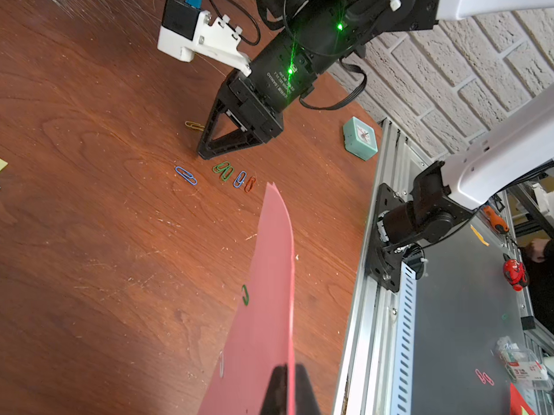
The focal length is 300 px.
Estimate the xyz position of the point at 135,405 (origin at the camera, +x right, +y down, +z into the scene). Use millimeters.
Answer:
(-114, 150, 251)

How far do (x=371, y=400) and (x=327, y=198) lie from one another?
0.855ft

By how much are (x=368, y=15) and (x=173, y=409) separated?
1.159 feet

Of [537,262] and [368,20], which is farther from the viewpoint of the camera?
[537,262]

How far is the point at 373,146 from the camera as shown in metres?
0.557

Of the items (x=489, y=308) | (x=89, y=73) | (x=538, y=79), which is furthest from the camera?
(x=489, y=308)

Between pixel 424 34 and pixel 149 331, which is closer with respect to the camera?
pixel 149 331

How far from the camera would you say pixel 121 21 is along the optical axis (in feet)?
1.259

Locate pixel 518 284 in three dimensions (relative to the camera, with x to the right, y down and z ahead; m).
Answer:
(0.571, 0.169, 0.682)

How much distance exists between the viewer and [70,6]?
353 mm

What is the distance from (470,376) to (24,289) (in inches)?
24.20

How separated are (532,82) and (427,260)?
37.6 cm

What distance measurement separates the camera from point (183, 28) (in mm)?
288

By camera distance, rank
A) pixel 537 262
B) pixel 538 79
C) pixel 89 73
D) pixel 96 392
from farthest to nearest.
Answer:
pixel 537 262, pixel 538 79, pixel 89 73, pixel 96 392

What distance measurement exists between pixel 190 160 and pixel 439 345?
466 mm

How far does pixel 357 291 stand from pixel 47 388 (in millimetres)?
347

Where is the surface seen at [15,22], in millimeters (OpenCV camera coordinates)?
(-262, -176, 314)

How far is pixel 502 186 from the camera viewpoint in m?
0.355

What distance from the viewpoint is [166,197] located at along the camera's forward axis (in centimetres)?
32.9

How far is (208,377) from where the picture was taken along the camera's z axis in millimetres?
286

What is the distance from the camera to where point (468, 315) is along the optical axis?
21.91 inches

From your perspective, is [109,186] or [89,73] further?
[89,73]

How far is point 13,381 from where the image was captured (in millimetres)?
221
